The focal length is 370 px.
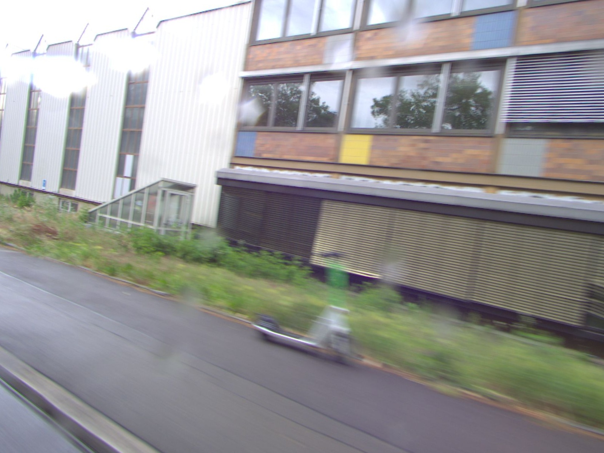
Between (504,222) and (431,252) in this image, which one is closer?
(504,222)

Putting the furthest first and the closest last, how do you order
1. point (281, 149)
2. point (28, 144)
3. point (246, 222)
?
point (28, 144) > point (246, 222) > point (281, 149)

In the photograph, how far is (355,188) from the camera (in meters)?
11.5

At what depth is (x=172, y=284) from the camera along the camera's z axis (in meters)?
6.54

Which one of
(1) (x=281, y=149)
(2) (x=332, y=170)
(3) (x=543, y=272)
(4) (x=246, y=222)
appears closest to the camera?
(3) (x=543, y=272)

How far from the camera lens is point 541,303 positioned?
864 centimetres

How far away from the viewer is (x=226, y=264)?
9721 millimetres

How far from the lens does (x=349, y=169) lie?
1239 centimetres

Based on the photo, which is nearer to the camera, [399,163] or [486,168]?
[486,168]

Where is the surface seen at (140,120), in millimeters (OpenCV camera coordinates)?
(-8062, -5086, 19337)

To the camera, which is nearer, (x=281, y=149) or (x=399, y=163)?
(x=399, y=163)

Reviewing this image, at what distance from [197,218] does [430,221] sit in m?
10.2

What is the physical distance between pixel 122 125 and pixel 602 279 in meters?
21.2

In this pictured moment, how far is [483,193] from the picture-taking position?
31.8ft

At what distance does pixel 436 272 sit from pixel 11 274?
30.5 ft

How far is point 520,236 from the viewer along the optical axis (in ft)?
29.5

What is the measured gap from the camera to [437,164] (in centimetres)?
1077

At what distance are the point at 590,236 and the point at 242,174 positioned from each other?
10865 millimetres

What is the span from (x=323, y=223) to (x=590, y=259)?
7150 millimetres

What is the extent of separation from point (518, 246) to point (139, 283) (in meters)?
8.60

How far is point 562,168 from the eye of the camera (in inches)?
355

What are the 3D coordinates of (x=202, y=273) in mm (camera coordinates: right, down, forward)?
(-2190, 996, 8367)

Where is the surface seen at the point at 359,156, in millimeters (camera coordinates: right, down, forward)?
(1911, -2196, 12225)
